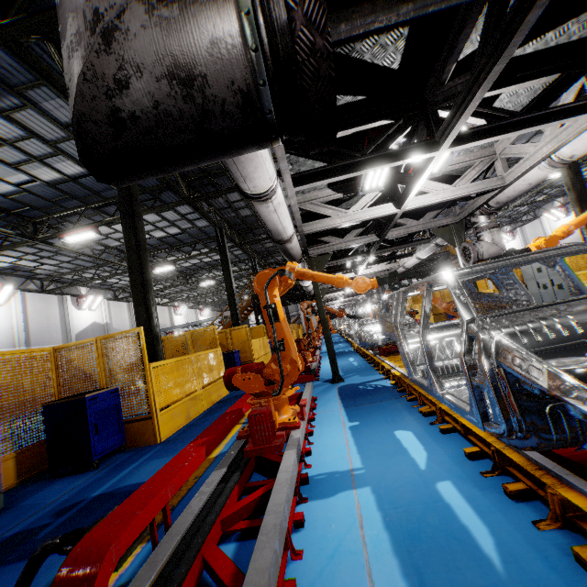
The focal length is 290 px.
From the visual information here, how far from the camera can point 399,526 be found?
2162 millimetres

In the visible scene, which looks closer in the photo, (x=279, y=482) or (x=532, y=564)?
(x=532, y=564)

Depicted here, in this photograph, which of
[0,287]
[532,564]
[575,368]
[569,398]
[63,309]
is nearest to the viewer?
[569,398]

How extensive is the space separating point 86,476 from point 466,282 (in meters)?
7.17

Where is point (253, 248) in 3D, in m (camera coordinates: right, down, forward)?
(-3.47, -3.94, 25.50)

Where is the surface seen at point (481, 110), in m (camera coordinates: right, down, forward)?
(2.41, -2.34, 3.76)

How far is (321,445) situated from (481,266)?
2909 mm

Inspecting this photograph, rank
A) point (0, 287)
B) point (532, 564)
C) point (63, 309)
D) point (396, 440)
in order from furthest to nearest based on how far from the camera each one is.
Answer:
point (63, 309) > point (0, 287) > point (396, 440) > point (532, 564)

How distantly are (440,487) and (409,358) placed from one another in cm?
177

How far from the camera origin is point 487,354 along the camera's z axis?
6.82ft

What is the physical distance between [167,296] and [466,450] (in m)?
40.0

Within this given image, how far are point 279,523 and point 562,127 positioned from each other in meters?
5.94

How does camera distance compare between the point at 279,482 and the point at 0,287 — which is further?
the point at 0,287

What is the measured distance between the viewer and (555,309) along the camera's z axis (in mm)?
2242

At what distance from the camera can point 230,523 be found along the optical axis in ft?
8.09

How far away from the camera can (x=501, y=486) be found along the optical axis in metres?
2.36

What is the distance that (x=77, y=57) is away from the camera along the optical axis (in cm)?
82

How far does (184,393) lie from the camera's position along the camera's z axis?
690cm

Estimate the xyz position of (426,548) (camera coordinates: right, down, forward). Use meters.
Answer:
(0.87, 1.67, 1.92)

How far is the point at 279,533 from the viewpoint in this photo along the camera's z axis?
1821 millimetres

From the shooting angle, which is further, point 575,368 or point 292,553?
point 292,553

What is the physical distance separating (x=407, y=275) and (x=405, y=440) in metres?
2.06

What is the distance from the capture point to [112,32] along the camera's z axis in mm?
797
